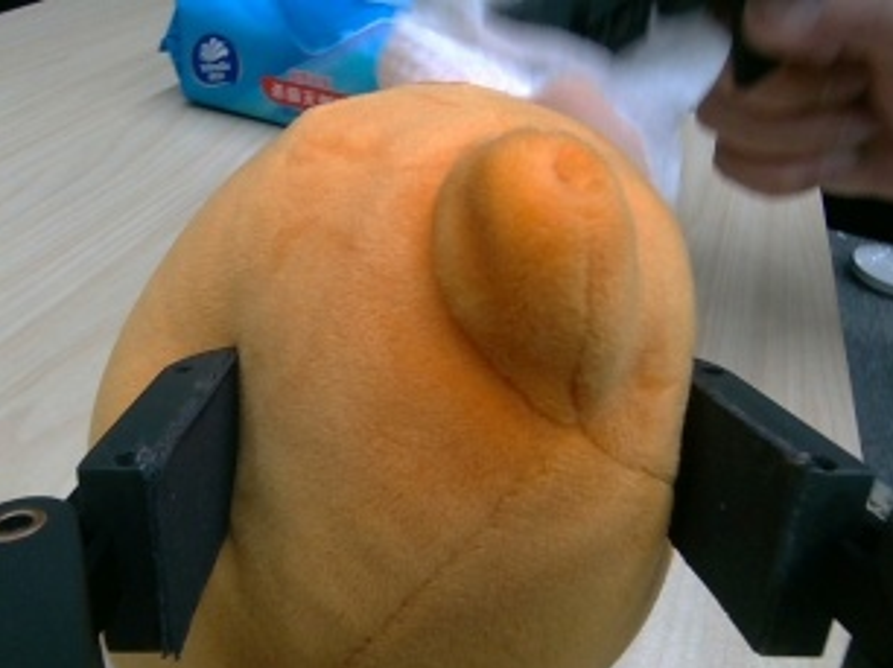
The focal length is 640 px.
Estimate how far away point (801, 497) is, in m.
0.067
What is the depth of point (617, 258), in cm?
6.9
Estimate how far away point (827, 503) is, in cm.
6.7
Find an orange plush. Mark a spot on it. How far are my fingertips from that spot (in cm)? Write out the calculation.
Where the fingertips would meet: pixel (436, 392), depth: about 11.4 cm
Orange plush: pixel (430, 263), depth: about 7.9 cm
Ahead = object depth - fingertip depth = 7.9 - 11.4 = -3.5 cm
Right of the fingertips: about -0.4 cm
Down from the fingertips: about -1.8 cm
Total distance = sqrt(ahead^2 + right^2 + down^2) = sqrt((-3.5)^2 + (-0.4)^2 + (-1.8)^2) = 4.0 cm
